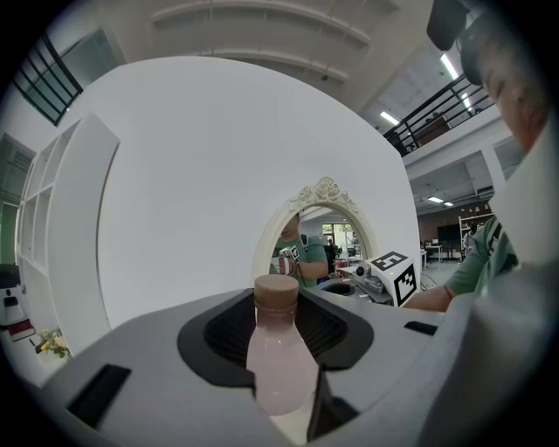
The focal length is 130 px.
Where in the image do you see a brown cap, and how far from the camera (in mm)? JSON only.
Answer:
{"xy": [276, 289], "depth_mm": 95}

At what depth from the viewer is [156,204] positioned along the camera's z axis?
35.5 cm

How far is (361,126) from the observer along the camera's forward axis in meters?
0.64

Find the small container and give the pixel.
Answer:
(282,349)

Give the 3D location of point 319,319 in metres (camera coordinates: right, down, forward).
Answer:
(0.027, 0.062, 0.073)

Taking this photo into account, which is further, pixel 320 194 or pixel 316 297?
pixel 320 194

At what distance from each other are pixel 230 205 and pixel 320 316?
1.310 ft

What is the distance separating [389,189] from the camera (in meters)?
0.61

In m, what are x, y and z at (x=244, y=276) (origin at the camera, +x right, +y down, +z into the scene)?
(-0.103, 0.162, 0.387)

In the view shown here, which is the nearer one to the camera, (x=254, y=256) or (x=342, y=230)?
(x=254, y=256)

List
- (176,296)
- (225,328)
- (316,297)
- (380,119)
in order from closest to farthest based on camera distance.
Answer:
(225,328), (316,297), (176,296), (380,119)

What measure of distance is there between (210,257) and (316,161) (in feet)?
1.74

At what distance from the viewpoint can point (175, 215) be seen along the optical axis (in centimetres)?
36.7

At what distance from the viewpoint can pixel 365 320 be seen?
51 millimetres

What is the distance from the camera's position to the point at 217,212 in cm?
39.7

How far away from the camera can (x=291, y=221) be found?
0.42m

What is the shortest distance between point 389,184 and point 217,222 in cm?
88.2

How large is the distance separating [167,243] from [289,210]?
414 mm

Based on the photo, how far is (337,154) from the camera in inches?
20.99
